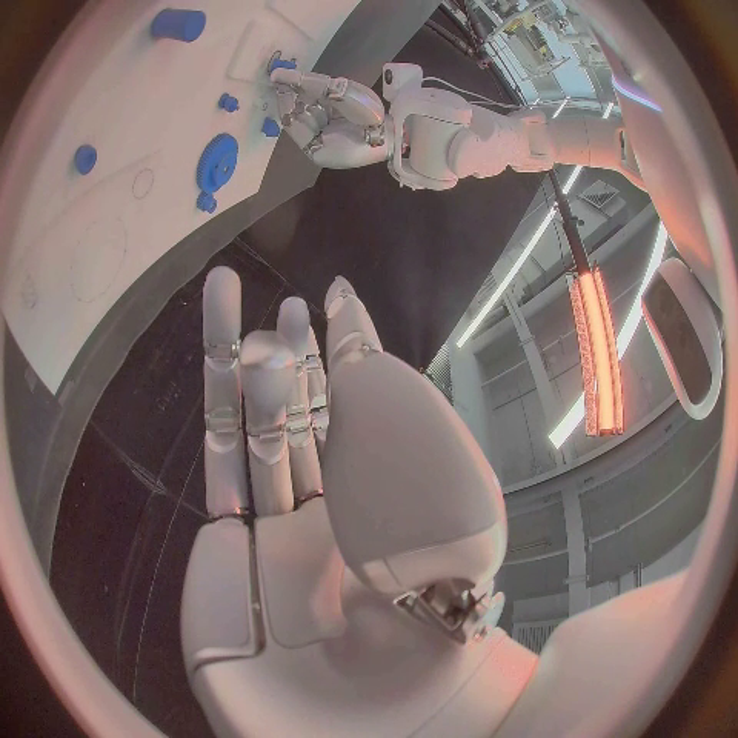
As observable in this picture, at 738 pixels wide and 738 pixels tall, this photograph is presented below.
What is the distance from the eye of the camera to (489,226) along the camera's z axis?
1.044 m

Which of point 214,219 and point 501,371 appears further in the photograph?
point 501,371

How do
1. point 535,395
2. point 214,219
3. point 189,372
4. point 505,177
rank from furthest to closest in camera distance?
point 535,395 → point 505,177 → point 189,372 → point 214,219

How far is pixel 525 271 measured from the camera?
8.158 ft

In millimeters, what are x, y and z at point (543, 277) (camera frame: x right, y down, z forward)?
(2764, -1107, 2323)

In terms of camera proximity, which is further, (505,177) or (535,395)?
(535,395)

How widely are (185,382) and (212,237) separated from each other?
562 millimetres

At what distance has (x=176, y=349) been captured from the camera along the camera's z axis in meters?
0.589

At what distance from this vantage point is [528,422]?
2115mm

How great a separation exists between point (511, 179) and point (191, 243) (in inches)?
62.39

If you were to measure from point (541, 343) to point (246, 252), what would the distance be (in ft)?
10.325

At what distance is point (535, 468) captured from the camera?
184.8 cm

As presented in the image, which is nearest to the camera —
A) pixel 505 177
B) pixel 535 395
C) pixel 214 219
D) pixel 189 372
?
pixel 214 219

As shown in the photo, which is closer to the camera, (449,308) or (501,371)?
(449,308)

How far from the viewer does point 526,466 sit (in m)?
1.936

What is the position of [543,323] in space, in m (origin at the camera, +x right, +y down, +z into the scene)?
(2.495, -0.491, 2.178)

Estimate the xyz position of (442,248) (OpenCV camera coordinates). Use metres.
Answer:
(0.465, -0.558, 1.076)

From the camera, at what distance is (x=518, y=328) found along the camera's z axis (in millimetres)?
2049

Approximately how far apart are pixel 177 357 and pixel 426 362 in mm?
1442

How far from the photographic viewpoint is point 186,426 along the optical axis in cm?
56.5

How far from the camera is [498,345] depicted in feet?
8.465

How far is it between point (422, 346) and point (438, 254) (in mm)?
510

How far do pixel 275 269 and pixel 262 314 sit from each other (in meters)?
0.187
